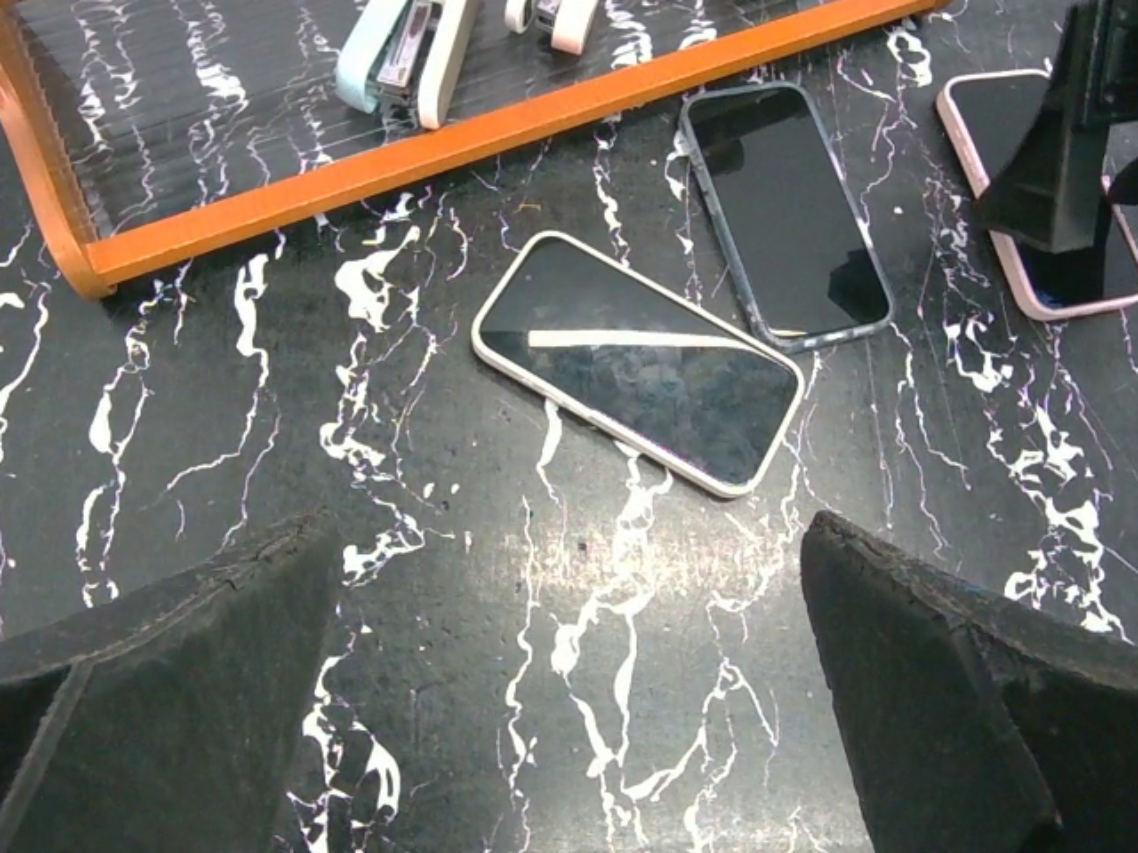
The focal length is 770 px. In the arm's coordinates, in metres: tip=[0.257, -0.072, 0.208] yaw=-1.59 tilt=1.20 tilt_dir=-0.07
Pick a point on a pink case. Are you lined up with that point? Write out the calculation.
Pink case: at (953, 119)
Where the gripper would land if it went straight down: (519, 616)
Gap right in the picture: about 0.236 m
Gap up in the picture: about 0.272 m
Picture right, in the arm's axes = (cos(yaw), sin(yaw)) = (cos(-1.59), sin(-1.59)) = (-0.019, -1.000)
Picture up, in the arm's axes = (-sin(yaw), cos(yaw)) = (1.000, -0.019)
Move = gap right * picture right + gap up * picture up = 0.236 * (-0.019, -1.000) + 0.272 * (1.000, -0.019) = (0.268, -0.241) m
New position = tip + move = (0.257, -0.072) + (0.268, -0.241) = (0.525, -0.313) m
Distance to move = sqrt(0.268^2 + (-0.241)^2) = 0.360 m
Lined up (within 0.02 m)? 0.360 >= 0.02, so no
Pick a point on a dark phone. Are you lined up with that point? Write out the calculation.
Dark phone: at (797, 247)
Where the gripper would land if it went straight down: (519, 616)
Gap right in the picture: about 0.137 m
Gap up in the picture: about 0.185 m
Picture right, in the arm's axes = (cos(yaw), sin(yaw)) = (cos(-1.59), sin(-1.59)) = (-0.019, -1.000)
Picture up, in the arm's axes = (-sin(yaw), cos(yaw)) = (1.000, -0.019)
Move = gap right * picture right + gap up * picture up = 0.137 * (-0.019, -1.000) + 0.185 * (1.000, -0.019) = (0.182, -0.141) m
New position = tip + move = (0.257, -0.072) + (0.182, -0.141) = (0.439, -0.213) m
Distance to move = sqrt(0.182^2 + (-0.141)^2) = 0.230 m
Lined up (within 0.02 m)? 0.230 >= 0.02, so no
